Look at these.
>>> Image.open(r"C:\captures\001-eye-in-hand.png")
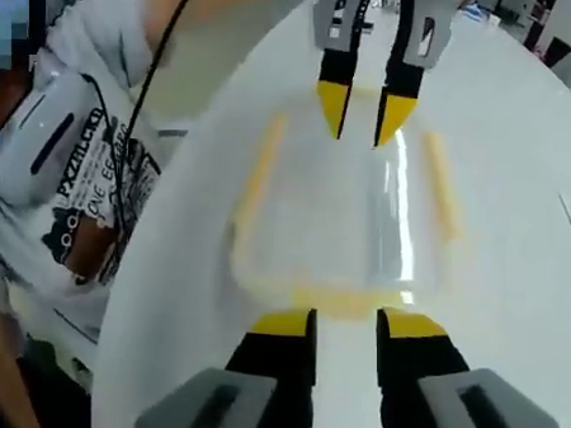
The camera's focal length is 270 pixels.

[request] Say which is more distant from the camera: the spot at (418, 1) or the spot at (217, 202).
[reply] The spot at (217, 202)
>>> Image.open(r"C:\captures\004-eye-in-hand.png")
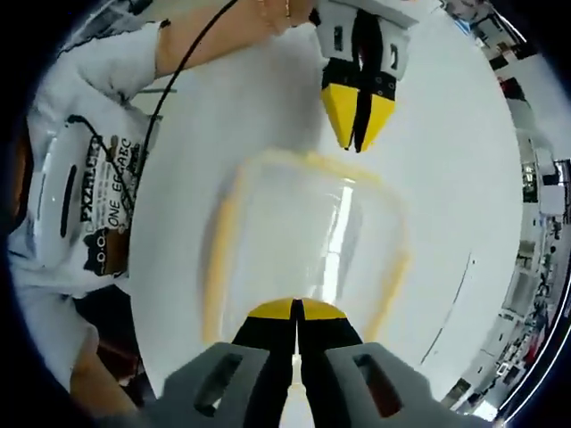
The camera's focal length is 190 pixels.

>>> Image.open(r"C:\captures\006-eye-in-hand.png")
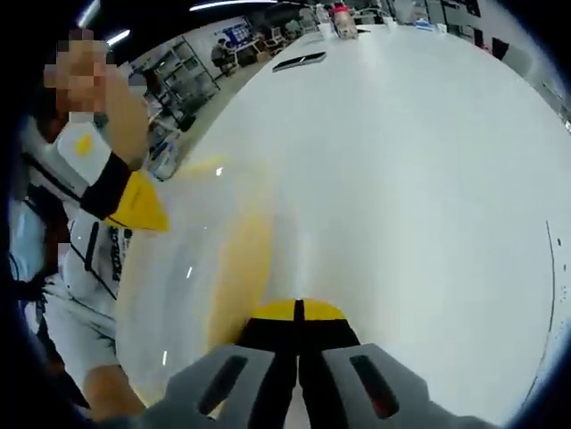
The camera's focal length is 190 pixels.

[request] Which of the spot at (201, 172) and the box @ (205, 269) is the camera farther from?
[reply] The spot at (201, 172)
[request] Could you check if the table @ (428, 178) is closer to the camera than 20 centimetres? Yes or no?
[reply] Yes
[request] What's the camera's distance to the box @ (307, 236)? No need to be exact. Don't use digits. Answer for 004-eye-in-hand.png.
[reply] Twenty centimetres
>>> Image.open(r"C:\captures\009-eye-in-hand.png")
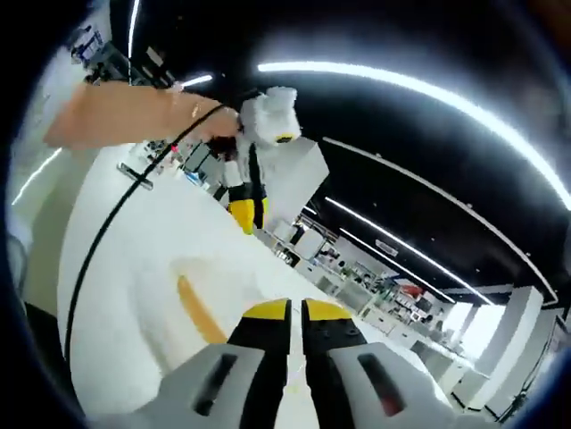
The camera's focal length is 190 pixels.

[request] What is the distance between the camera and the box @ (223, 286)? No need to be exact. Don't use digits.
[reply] Thirty-five centimetres
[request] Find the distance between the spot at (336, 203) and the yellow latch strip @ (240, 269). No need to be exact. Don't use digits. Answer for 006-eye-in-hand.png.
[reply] Ten centimetres
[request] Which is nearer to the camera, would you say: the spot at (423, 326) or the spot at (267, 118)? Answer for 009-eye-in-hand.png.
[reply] The spot at (267, 118)
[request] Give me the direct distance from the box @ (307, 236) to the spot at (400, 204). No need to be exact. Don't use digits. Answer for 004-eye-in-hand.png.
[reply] Thirteen centimetres
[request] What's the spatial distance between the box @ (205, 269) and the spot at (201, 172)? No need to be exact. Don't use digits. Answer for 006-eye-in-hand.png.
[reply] Seventeen centimetres
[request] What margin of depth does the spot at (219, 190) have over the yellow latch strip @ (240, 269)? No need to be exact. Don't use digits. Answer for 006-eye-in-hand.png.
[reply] Seven centimetres
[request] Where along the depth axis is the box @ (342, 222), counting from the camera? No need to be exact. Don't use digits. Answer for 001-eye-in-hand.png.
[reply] Twenty-four centimetres
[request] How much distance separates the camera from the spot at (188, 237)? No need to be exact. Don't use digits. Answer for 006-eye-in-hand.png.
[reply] Twenty-one centimetres
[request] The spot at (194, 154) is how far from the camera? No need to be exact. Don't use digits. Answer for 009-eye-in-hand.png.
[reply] Five hundred fifty-five centimetres
